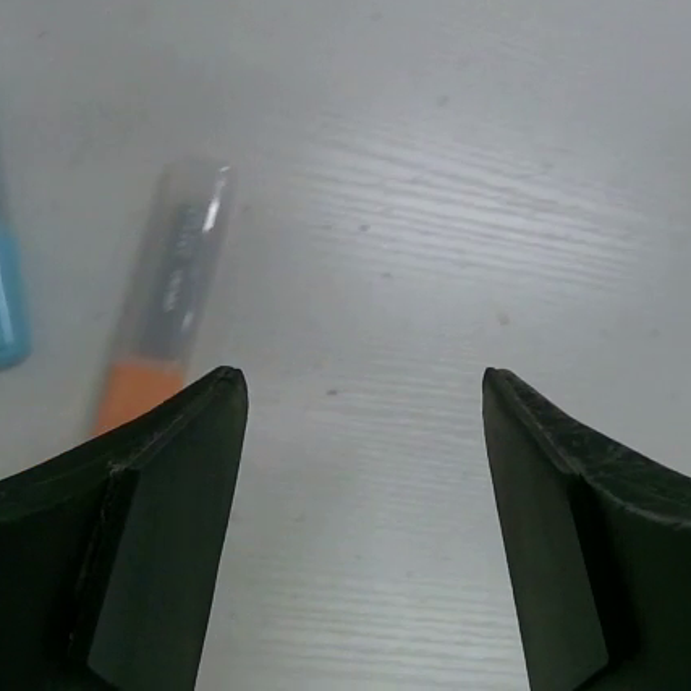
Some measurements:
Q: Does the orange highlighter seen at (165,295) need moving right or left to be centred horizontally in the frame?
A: right
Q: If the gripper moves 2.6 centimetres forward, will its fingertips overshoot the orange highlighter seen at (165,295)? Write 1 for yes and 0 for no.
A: 0
